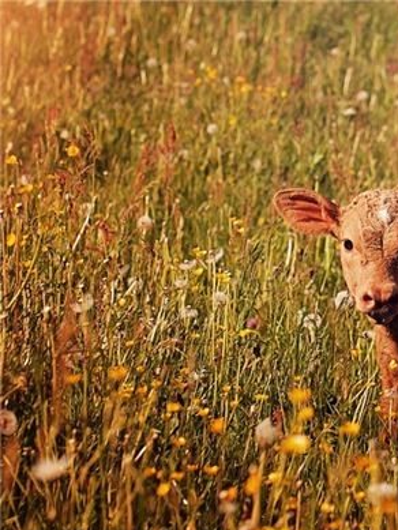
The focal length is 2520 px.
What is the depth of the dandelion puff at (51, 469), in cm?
632.8
